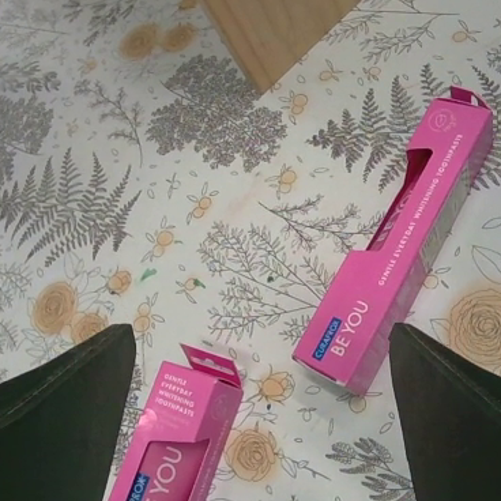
Going 4 centimetres along the direction the fingers point: short of the hot pink toothpaste carton at x=370, y=294 still? Reply YES or NO. Answer: YES
gripper to the hot pink toothpaste carton at x=370, y=294: go left or go right? Tell me briefly. Answer: The hot pink toothpaste carton at x=370, y=294? right.
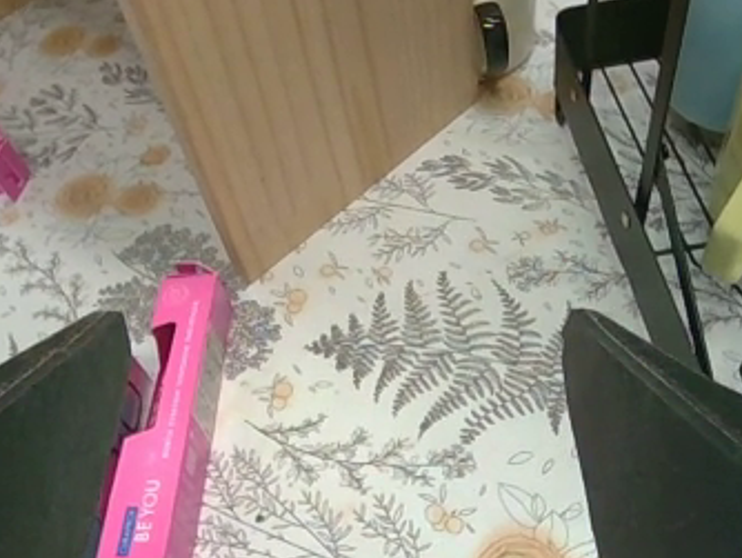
Going 14 centimetres along the direction the fingers point: short of the pink toothpaste carton at x=154, y=510 still? Reply YES or NO. Answer: NO
gripper to the pink toothpaste carton at x=154, y=510: go left or go right? Tell me briefly. Answer: The pink toothpaste carton at x=154, y=510? left.
